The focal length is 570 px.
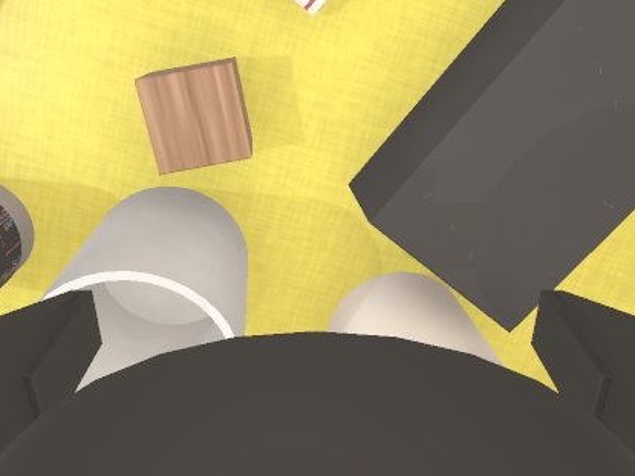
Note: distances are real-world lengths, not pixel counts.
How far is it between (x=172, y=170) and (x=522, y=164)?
0.131 m

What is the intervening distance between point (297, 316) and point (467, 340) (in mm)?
91

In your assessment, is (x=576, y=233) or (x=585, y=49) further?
(x=576, y=233)

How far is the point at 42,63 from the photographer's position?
9.09 inches

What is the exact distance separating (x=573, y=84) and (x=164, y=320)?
0.202m

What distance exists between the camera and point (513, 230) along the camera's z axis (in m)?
0.217

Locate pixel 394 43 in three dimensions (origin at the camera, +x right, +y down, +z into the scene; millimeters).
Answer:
(33, -83, 242)

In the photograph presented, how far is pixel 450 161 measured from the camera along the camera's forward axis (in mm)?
205

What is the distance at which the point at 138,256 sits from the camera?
17.9 centimetres

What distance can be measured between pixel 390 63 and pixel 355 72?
0.051ft

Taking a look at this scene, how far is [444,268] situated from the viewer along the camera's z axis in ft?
0.722

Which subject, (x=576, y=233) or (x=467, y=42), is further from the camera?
(x=467, y=42)

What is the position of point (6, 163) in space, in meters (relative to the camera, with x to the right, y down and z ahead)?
(-0.135, -0.033, 0.244)

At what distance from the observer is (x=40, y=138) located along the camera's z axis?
9.51 inches

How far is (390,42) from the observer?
0.792ft

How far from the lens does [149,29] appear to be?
230 mm
